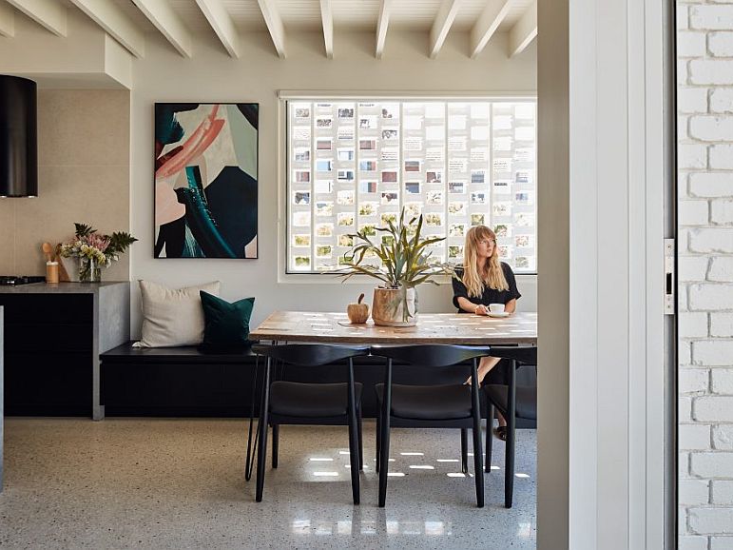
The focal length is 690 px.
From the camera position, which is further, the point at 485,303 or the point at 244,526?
the point at 485,303

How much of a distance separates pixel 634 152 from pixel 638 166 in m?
0.03

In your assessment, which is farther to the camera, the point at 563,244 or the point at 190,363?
the point at 190,363

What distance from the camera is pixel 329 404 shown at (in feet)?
11.3

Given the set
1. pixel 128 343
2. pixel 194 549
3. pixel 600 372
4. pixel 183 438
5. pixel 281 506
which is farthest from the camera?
pixel 128 343

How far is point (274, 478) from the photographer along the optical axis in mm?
3806

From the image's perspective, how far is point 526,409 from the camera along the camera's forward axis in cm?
347

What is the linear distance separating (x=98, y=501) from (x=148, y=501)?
25cm

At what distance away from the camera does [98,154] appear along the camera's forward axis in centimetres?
571

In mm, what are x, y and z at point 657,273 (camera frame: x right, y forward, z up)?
(666, 1571, 3)

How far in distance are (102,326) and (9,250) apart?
1.28 metres

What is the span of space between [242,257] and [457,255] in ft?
5.98

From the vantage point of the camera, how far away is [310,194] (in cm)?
586

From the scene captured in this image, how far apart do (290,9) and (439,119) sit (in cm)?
152

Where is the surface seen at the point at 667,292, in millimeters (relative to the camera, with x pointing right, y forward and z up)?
(692, 1575, -40)

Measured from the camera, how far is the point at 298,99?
5761 mm

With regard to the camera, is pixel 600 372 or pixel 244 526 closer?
pixel 600 372

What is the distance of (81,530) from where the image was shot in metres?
3.07

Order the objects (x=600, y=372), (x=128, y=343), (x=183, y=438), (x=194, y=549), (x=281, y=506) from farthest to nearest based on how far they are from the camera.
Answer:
(x=128, y=343) > (x=183, y=438) > (x=281, y=506) > (x=194, y=549) > (x=600, y=372)

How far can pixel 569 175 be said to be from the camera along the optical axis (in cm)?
156

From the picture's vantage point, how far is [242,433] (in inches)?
188

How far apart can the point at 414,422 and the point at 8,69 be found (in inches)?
158

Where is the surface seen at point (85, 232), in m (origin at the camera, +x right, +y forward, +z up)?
(-2.31, 5.62, 0.35)
